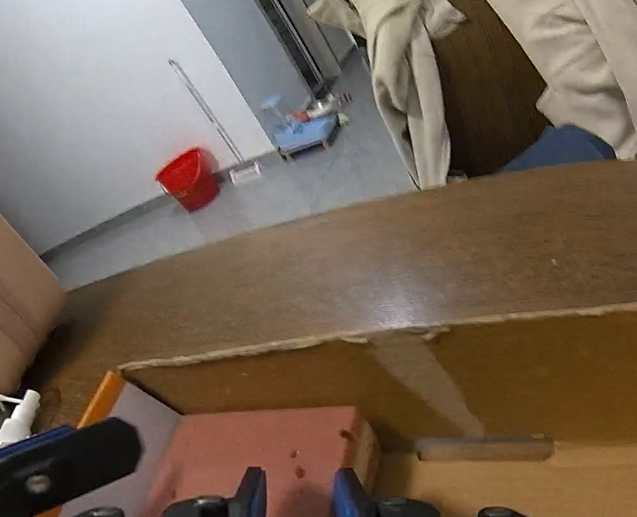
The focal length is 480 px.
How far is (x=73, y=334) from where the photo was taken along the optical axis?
0.467 metres

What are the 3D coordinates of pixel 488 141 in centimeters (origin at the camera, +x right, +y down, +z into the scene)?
(29.6, -21.8, 79.8)

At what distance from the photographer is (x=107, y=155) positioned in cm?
294.6

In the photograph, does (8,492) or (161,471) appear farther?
(161,471)

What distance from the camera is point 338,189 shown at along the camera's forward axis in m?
2.157

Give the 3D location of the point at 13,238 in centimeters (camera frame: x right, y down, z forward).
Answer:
(-32.1, -3.8, 43.9)

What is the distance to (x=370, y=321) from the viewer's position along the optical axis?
0.895 feet

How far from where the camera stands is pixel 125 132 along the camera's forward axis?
2801 millimetres

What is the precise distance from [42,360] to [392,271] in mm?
400

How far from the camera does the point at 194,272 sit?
0.425 meters

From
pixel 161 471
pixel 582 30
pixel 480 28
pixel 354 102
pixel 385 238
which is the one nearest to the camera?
pixel 161 471

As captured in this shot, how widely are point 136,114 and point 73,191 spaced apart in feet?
3.141

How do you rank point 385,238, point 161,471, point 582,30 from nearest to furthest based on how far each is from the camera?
point 161,471
point 385,238
point 582,30

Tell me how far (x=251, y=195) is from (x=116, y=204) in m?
1.264

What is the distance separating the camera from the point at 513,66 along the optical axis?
0.708 m

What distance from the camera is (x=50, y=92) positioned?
8.745 feet

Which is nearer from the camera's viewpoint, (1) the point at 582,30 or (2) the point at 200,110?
(1) the point at 582,30

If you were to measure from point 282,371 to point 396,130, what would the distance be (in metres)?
0.726

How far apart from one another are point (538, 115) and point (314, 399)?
0.733m

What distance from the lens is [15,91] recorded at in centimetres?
268.4

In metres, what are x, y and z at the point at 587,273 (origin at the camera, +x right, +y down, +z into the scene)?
(0.142, 0.001, 0.226)

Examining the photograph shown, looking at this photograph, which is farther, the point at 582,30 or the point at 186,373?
the point at 582,30

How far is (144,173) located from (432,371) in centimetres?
312.8
